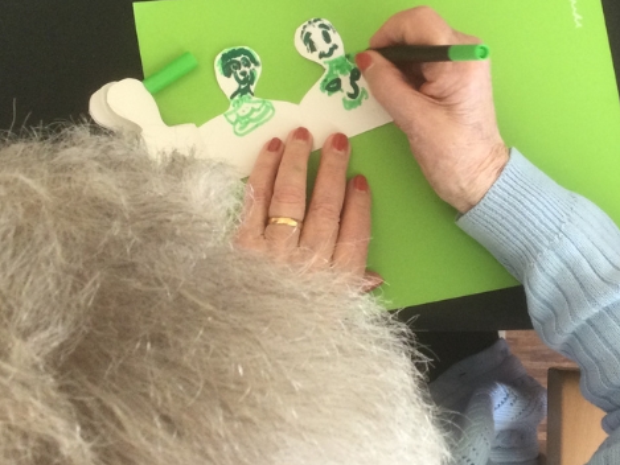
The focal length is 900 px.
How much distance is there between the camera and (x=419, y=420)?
0.51 m

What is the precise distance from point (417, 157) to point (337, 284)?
8.3 inches

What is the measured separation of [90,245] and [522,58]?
41 cm

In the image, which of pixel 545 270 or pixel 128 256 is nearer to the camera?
pixel 128 256

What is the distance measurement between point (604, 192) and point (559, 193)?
6 cm

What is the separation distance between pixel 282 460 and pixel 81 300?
12 centimetres

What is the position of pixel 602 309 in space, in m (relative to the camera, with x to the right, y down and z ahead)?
(0.23, 0.06, 0.69)

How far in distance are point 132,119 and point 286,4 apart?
0.50 ft

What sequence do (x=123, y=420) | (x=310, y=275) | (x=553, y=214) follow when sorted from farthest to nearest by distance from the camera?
(x=553, y=214), (x=310, y=275), (x=123, y=420)

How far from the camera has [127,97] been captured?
2.39 feet

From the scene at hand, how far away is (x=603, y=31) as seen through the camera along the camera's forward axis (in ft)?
2.36

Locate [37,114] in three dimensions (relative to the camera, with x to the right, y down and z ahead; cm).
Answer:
(-21, -9, 74)

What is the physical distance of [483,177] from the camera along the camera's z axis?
682 mm

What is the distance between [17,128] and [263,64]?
0.20 m

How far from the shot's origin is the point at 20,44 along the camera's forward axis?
740 millimetres

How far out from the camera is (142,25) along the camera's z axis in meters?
0.74

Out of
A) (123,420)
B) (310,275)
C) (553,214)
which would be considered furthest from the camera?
(553,214)

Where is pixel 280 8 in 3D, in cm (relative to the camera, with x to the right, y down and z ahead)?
(-2, -18, 73)

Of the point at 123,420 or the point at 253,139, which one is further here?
the point at 253,139

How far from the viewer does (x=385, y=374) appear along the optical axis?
1.62ft

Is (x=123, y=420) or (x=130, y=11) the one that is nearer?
(x=123, y=420)

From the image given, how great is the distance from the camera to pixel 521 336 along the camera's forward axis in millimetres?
1414

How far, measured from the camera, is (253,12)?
0.73 meters
